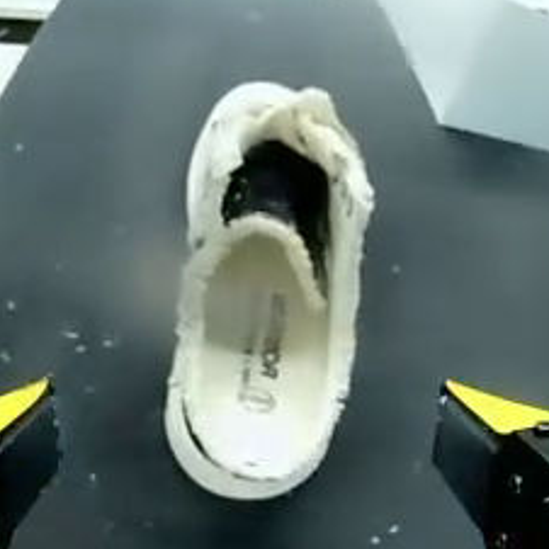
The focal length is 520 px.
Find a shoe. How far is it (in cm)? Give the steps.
Pixel: (280, 197)
Opposite edges: (182, 284), (358, 301)
Apparent span = sqrt((358 - 182)**2 + (301 - 284)**2) = 177 px
Physical span ~ 7.6 cm
Distance = focal length * physical span / apparent span = 520 * 7.6 / 177 = 22.3 cm
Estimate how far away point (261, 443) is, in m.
0.202
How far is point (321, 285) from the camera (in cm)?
24.4
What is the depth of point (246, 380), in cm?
22.7
